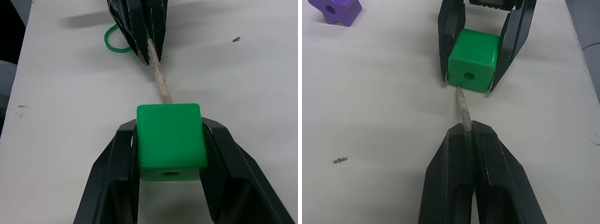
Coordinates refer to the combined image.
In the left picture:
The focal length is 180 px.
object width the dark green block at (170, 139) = 2.7 cm
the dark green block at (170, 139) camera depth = 7.3 cm
